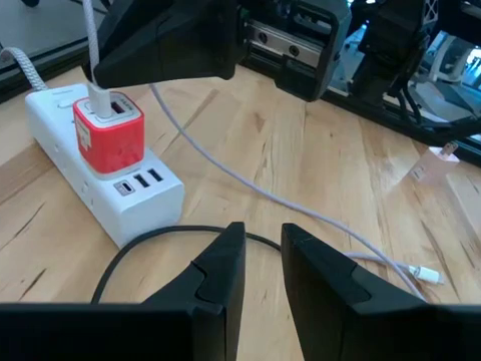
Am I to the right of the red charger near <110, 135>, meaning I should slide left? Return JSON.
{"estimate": true}
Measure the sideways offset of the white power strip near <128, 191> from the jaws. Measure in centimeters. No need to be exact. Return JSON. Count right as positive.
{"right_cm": -8}
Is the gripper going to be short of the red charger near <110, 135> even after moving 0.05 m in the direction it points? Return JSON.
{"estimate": true}
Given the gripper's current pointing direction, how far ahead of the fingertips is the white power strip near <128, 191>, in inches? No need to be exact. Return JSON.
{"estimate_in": 3}
